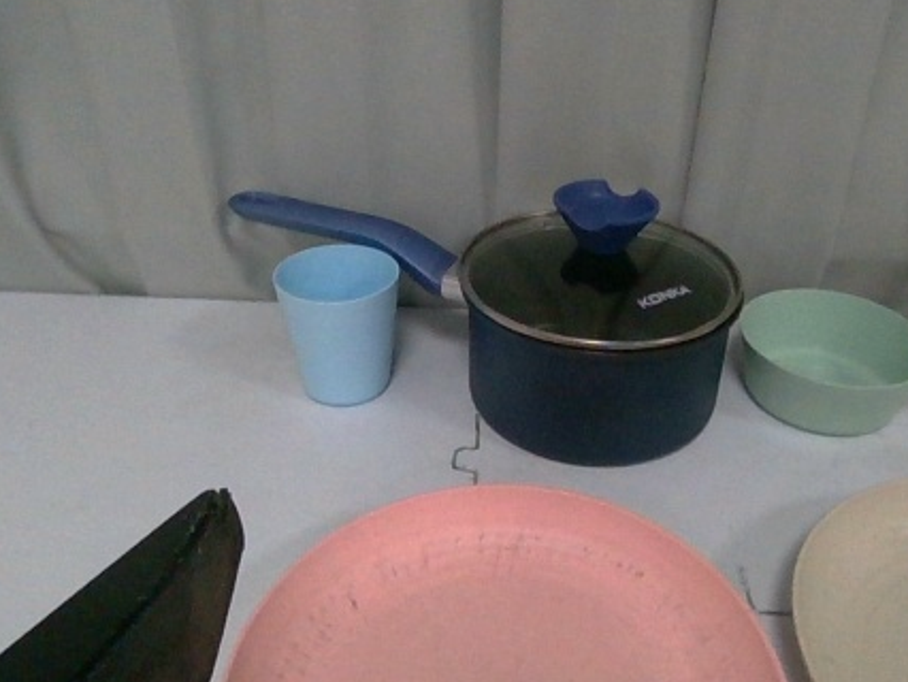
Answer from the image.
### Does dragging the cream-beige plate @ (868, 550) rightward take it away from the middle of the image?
Yes

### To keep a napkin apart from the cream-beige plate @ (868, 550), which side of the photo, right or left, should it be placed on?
Left

